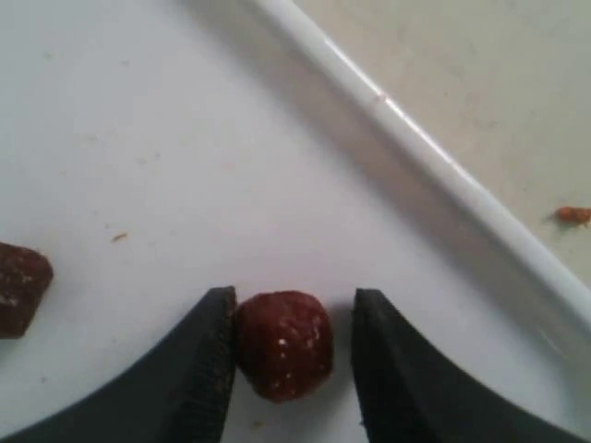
[request] Determine whether the point at <133, 330> is positioned at a distance of less than 20 centimetres from the camera. Return a boolean.
[reply] true
[request] For my depth test, please say which of the point at <285, 345> and the point at <568, 398> is the farther object.
[reply] point at <568, 398>
[request] How far back from the lens is the point at <319, 122>? (Unit: centimetres) Number only.
[reply] 12.2
[request] Please report the distance between the lens and the white tray at <418, 150>. (Unit: centimetres) Number only.
[reply] 11.7
